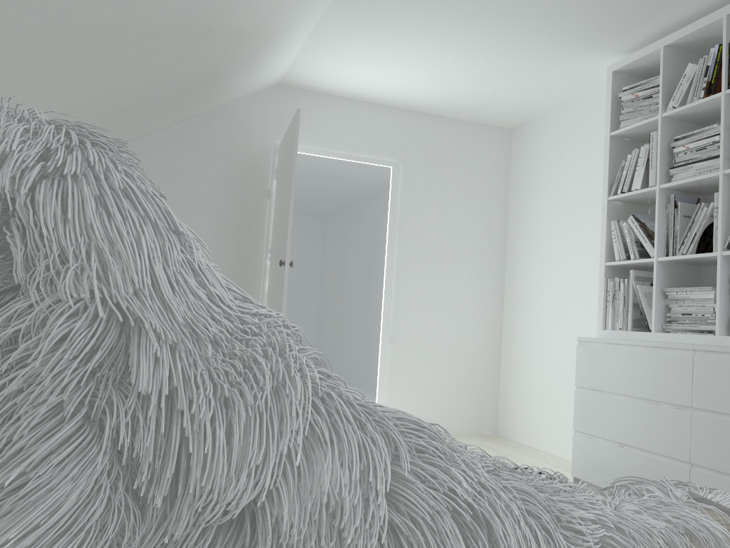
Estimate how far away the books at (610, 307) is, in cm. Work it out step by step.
Edge pixels: (611, 279), (609, 330)
Physical size ~ 28.8 cm
Size in the image = sqrt((611 - 609)**2 + (330 - 279)**2) = 51 px
Focal length ~ 630 px
Distance from the camera = focal length * physical size / size in the image = 630 * 28.8 / 51 = 355.8 cm
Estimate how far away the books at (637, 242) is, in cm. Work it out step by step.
Edge pixels: (627, 223), (648, 258)
Physical size ~ 21.9 cm
Size in the image = sqrt((648 - 627)**2 + (258 - 223)**2) = 41 px
Distance from the camera = focal length * physical size / size in the image = 630 * 21.9 / 41 = 336.5 cm
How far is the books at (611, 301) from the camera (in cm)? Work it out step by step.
Edge pixels: (611, 279), (610, 329)
Physical size ~ 28.0 cm
Size in the image = sqrt((611 - 610)**2 + (329 - 279)**2) = 50 px
Distance from the camera = focal length * physical size / size in the image = 630 * 28.0 / 50 = 352.8 cm
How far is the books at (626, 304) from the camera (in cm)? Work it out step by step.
Edge pixels: (627, 279), (624, 330)
Physical size ~ 28.2 cm
Size in the image = sqrt((627 - 624)**2 + (330 - 279)**2) = 51 px
Distance from the camera = focal length * physical size / size in the image = 630 * 28.2 / 51 = 348.4 cm
